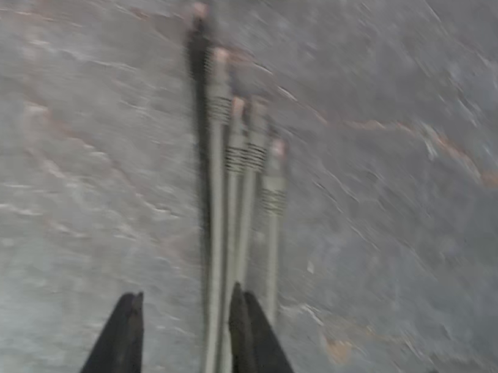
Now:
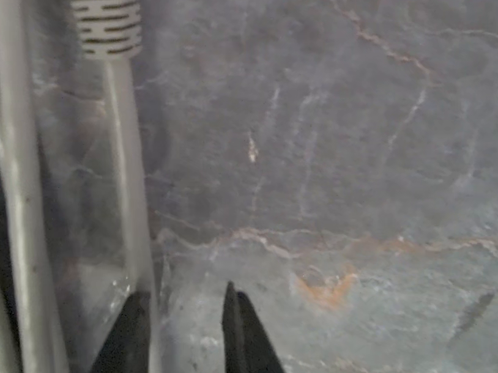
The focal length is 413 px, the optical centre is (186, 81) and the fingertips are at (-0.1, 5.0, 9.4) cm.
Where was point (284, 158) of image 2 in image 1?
[322, 273]
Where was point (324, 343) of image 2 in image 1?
out of view
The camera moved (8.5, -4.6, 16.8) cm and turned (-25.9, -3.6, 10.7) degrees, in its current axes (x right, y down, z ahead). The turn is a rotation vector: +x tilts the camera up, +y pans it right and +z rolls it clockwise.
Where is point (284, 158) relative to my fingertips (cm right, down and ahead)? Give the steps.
Match in image 1: (322, 273)
Lens distortion: small, but non-square pixels can throw off triangulation
Estimated depth ≈ 10.4 cm
Right of the camera = (x - centre x) · depth / focal length = (284 - 186) · 10.4 / 413 = 2.5 cm
Down from the camera = (y - centre y) · depth / focal length = (158 - 81) · 10.4 / 413 = 1.9 cm
Offset = (right, down, depth) - fingertips = (2.5, 1.9, 10.4) - (-0.1, 5.0, 9.4) = (2.6, -3.1, 1.0) cm
Would closing now pinch that exact spot? no
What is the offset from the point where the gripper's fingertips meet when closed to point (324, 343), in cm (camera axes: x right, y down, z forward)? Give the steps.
Match in image 1: out of view, so can't triangulate
Estimated depth ≈ 12.2 cm
Right of the camera ≈ 4.1 cm
Down from the camera ≈ 7.3 cm
Offset = (right, down, depth) - fingertips = (4.1, 7.3, 12.2) - (-0.1, 5.0, 9.4) = (4.2, 2.3, 2.8) cm
Would closing now pinch that exact spot? no
